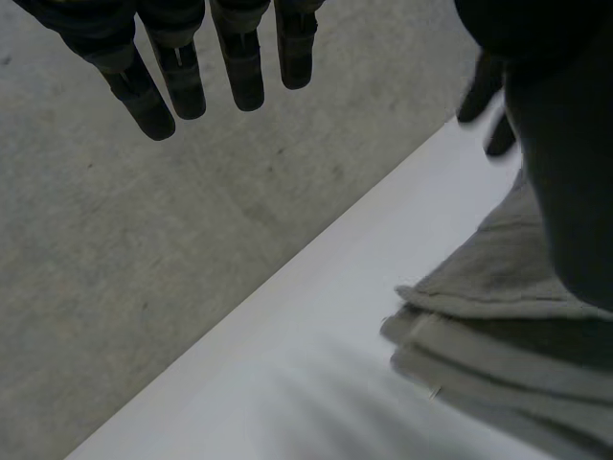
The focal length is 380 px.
How far from the camera would you say the surface at 118,125 is? No need to be exact. Tell me briefly. 0.58 m.
Now find how far the surface at 370,216 is from the surface at 205,122. No need to be exact. Answer in a sentence. The distance is about 0.32 m.
please estimate depth for the surface at 205,122
No need to be exact. Tell me briefly. About 0.63 m.
distance camera the surface at 226,189
No need to be exact. Tell me briefly. 0.65 m, roughly.
Can you tell how far the surface at 18,404 is from the camera? No need to be exact. Tell me briefly. Close to 0.52 m.
Report the depth value at the surface at 128,372. No need to be exact. Answer in a sentence. The surface at 128,372 sits about 0.58 m away.
Give the depth of the surface at 115,109 relative to the camera. No need to be exact. Answer in a sentence. That's 0.57 m.
The surface at 370,216 is how far from the camera? No need to be exact. Answer in a sentence. The camera is 0.65 m from the surface at 370,216.
